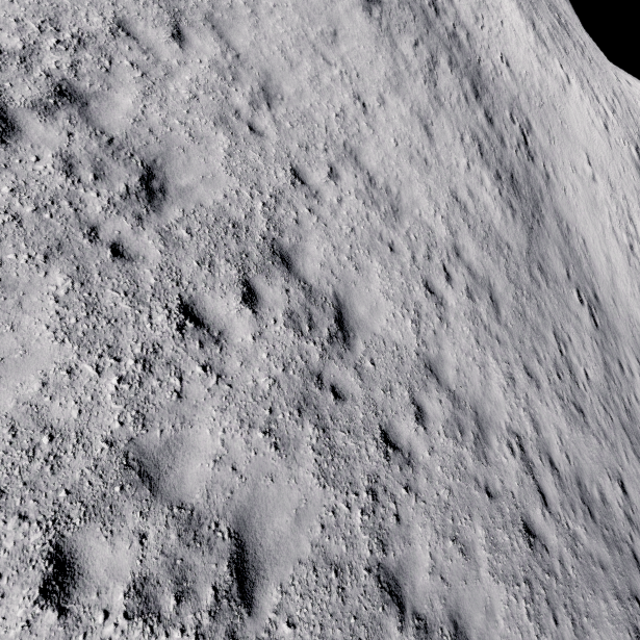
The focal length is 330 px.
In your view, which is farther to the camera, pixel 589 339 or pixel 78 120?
pixel 589 339

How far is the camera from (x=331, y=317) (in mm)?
6523

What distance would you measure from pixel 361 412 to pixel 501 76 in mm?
19062

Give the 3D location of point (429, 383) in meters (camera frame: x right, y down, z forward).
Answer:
(2.40, 1.40, 7.27)

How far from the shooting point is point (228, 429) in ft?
15.6

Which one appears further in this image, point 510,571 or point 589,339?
point 589,339

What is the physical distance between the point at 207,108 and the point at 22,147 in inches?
130

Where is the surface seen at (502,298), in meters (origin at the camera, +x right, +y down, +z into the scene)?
(5.64, -0.67, 10.27)

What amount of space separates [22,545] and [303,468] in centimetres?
324

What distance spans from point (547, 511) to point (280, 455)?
22.8 feet

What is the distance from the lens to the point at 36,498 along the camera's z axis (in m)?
3.53

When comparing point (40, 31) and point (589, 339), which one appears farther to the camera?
point (589, 339)

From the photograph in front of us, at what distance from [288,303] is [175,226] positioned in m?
2.28

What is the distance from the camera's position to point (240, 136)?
22.8 ft

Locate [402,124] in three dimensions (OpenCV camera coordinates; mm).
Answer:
(2556, -6064, 10387)

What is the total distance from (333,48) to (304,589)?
1267 centimetres

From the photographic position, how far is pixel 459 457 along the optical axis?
687cm

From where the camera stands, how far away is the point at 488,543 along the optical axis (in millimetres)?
6380

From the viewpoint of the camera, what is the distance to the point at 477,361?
842 cm

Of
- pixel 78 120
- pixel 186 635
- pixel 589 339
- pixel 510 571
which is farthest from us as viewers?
pixel 589 339

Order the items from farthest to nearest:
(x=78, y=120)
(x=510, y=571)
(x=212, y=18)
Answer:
(x=212, y=18)
(x=510, y=571)
(x=78, y=120)

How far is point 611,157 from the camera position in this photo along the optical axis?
2308 cm

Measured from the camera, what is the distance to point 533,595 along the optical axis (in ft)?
21.2
